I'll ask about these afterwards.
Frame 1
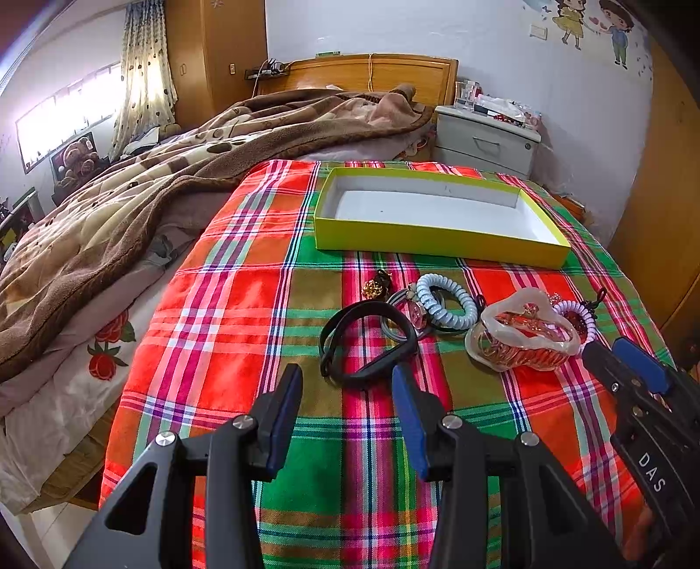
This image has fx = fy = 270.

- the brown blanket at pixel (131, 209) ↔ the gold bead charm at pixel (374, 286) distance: 61.5cm
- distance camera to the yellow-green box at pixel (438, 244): 24.0cm
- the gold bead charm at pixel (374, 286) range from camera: 20.6cm
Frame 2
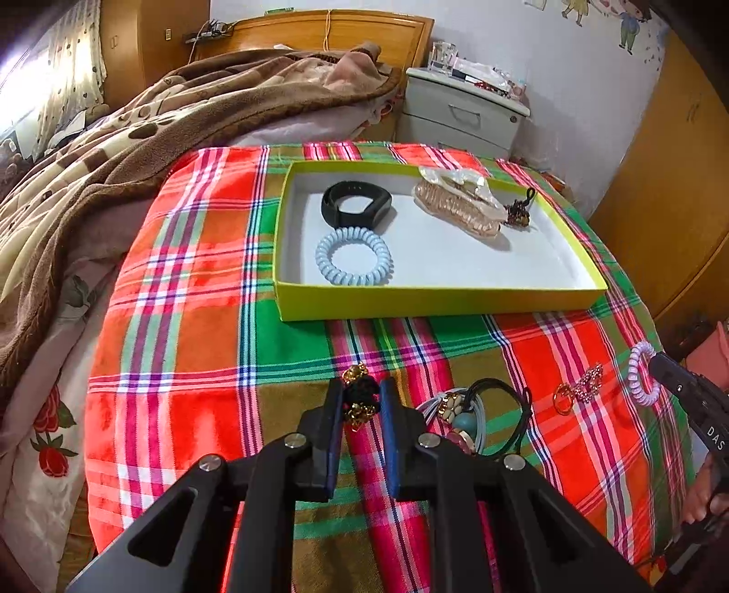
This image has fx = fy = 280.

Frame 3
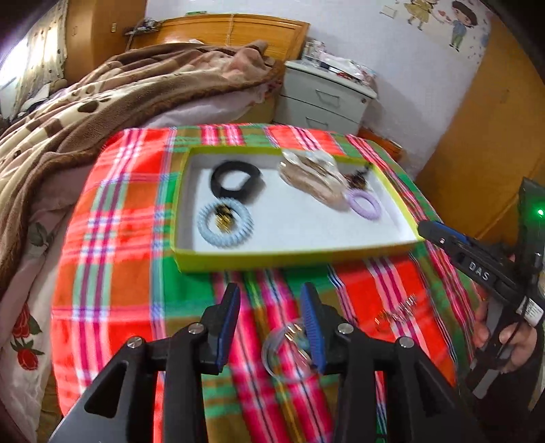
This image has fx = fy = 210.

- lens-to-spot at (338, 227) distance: 23.5cm
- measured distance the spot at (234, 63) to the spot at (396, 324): 94.2cm
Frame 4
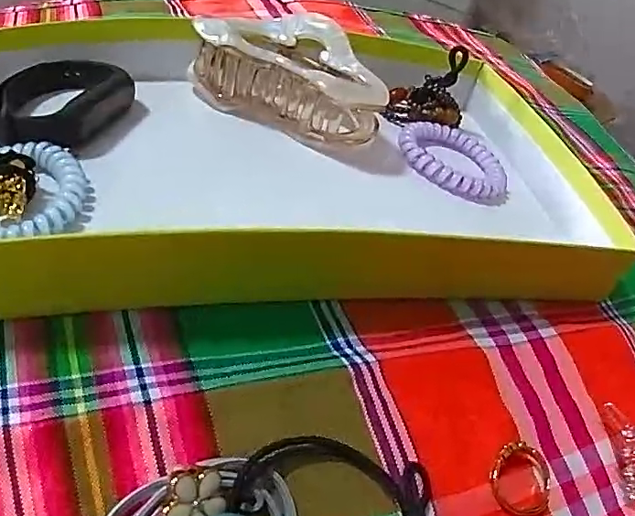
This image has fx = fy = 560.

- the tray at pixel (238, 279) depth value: 16.0cm
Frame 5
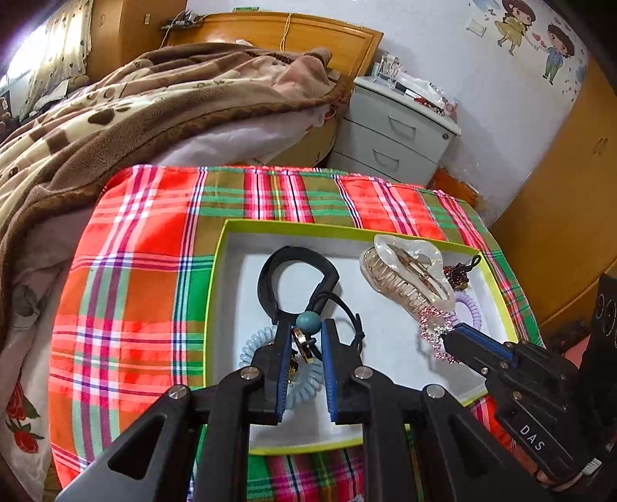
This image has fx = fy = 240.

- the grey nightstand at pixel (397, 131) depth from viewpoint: 68.3cm
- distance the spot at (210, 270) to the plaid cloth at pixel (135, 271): 6.4cm
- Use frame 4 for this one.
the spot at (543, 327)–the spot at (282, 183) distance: 11.3cm
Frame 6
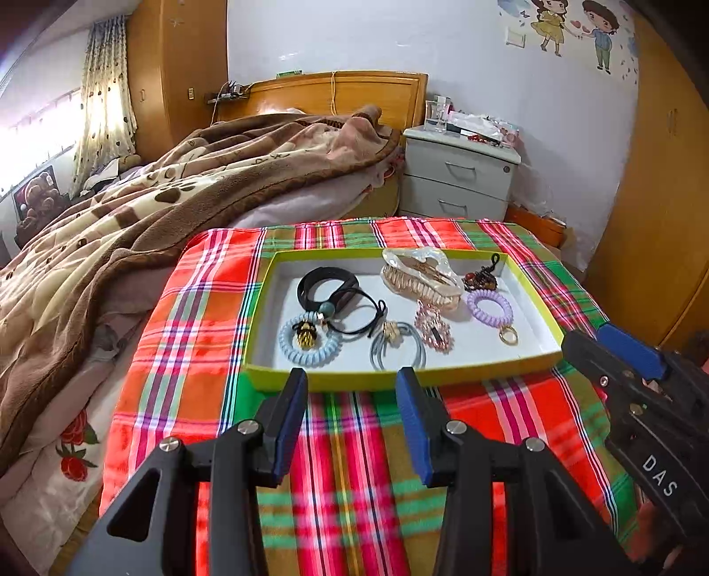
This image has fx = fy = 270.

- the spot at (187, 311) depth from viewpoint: 25.7cm
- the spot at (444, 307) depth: 25.6cm
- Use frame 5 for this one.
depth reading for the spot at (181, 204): 19.6cm
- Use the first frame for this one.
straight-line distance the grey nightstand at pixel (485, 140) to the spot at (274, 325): 98.5cm
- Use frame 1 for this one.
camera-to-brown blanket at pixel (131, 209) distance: 45.5cm
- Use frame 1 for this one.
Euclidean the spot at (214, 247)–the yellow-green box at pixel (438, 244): 22.9cm
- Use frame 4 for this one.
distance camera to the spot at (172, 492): 11.5cm
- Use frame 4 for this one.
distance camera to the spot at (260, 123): 24.4cm
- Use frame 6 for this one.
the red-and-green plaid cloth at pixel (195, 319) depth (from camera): 25.2cm
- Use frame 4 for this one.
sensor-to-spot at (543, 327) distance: 20.5cm
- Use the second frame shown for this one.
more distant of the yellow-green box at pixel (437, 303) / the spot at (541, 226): the spot at (541, 226)
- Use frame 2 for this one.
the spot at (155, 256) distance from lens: 18.0cm
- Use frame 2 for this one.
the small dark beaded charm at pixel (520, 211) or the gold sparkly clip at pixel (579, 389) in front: the gold sparkly clip
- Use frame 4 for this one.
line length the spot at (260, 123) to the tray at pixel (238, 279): 10.7cm
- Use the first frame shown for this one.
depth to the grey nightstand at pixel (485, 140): 74.7cm
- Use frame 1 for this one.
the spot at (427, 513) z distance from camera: 10.5cm
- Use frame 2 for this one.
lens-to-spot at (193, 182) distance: 24.3cm
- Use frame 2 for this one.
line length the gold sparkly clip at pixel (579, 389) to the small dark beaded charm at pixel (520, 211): 19.3cm
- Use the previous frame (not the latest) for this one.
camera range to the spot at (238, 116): 37.3cm
